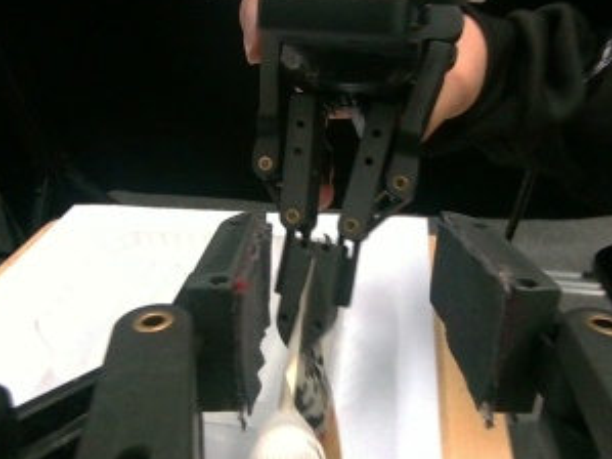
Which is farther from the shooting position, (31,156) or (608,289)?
(31,156)

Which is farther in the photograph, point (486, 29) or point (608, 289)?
point (608, 289)

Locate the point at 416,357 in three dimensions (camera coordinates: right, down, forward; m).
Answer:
(0.099, 0.115, 0.395)

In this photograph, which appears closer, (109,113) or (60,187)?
(109,113)

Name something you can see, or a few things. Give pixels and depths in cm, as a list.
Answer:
- pouch (312, 357): 15.1 cm

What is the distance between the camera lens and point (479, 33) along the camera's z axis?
0.22m

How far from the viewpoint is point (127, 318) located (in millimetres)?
71

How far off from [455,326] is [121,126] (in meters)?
1.43

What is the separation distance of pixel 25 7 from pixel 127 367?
58.88 inches

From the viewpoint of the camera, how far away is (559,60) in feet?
0.75

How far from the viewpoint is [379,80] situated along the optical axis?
0.507 ft

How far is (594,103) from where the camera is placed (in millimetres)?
266

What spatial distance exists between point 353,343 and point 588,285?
1.20 m

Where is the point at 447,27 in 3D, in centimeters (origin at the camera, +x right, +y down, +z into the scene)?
(4.9, -7.0, 15.3)

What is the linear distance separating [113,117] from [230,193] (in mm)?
414

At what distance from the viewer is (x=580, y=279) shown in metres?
1.32

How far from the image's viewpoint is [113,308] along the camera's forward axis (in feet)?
1.33

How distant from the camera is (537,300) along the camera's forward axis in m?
0.07
